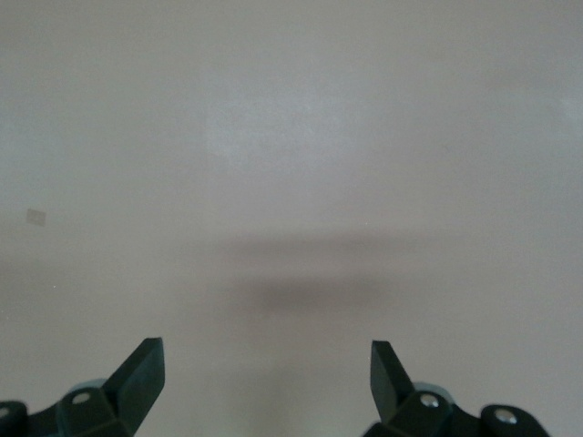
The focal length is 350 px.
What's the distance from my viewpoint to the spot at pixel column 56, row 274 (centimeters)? 57.3
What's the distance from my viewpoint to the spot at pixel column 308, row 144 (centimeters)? 54.6
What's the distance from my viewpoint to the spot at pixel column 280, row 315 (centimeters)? 58.0
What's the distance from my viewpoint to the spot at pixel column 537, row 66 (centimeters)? 53.0
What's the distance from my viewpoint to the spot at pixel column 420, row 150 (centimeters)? 54.7
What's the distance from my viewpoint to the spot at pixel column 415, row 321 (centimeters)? 58.1
